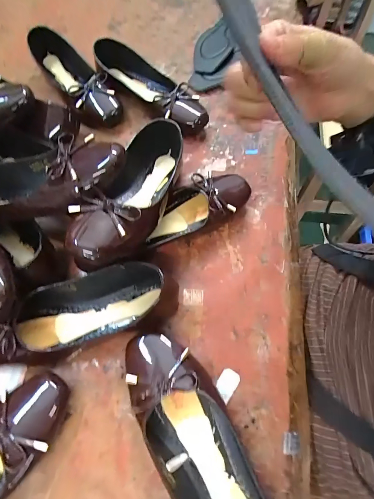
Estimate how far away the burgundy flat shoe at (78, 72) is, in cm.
55.6
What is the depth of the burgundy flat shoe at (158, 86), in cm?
52.6
